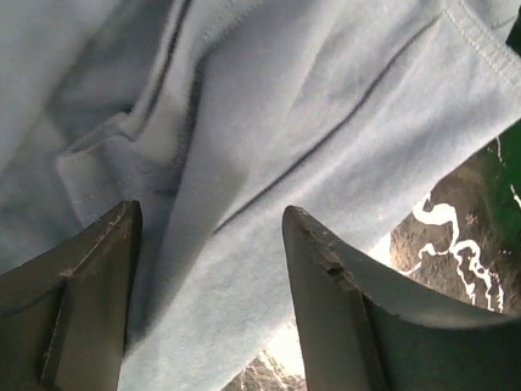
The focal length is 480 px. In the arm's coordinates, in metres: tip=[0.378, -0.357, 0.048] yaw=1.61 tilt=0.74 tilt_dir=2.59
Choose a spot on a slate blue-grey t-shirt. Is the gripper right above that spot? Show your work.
Slate blue-grey t-shirt: at (223, 43)
Spot straight below the gripper: (199, 208)
Offset right in the picture ≈ 0.011 m
Offset up in the picture ≈ 0.053 m
Picture right, in the arm's axes = (cos(yaw), sin(yaw)) = (cos(1.61), sin(1.61)) = (-0.039, 0.999)
Picture up, in the arm's axes = (-sin(yaw), cos(yaw)) = (-0.999, -0.039)
Move = offset right × picture right + offset up × picture up = 0.011 × (-0.039, 0.999) + 0.053 × (-0.999, -0.039) = (-0.053, 0.009) m
Goal = tip + move = (0.378, -0.357) + (-0.053, 0.009) = (0.325, -0.348) m
Length of the move = √((-0.053)² + 0.009²) = 0.054 m
Lined up (within 0.02 m)? 0.054 ≥ 0.02, so no
